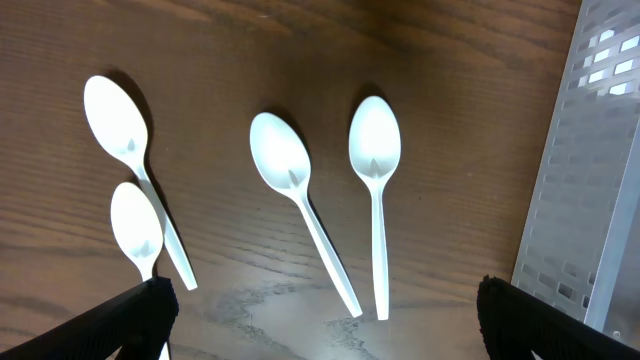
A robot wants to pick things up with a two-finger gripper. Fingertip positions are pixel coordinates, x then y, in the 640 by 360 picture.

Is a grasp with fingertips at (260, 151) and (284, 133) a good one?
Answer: No

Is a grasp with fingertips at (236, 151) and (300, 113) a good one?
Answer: Yes

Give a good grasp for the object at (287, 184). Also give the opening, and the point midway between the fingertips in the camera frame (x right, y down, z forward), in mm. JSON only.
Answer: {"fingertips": [[248, 177], [318, 142]], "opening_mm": 58, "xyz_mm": [-29, -15, 240]}

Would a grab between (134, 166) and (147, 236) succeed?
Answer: No

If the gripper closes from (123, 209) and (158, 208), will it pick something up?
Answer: No

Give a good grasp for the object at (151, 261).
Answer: [[106, 199], [176, 202]]

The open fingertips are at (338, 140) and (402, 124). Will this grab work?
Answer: Yes

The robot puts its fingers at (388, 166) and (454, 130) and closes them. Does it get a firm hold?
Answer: No

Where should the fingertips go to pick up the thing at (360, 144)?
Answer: [[334, 152], [412, 141]]

